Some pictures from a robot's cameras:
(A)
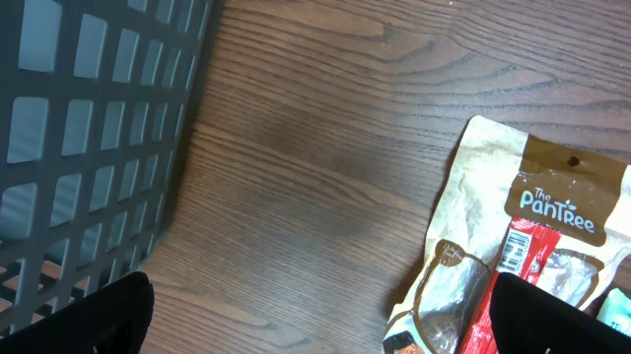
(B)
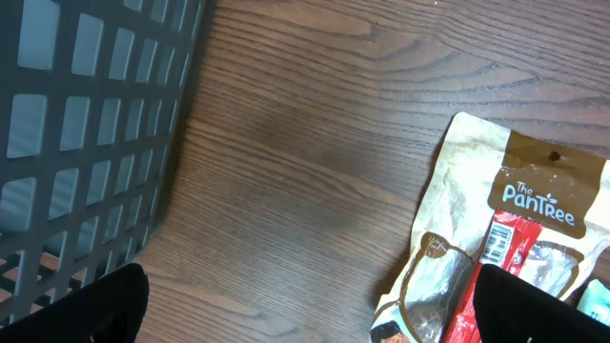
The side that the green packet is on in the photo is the right.
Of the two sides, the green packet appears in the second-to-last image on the right.
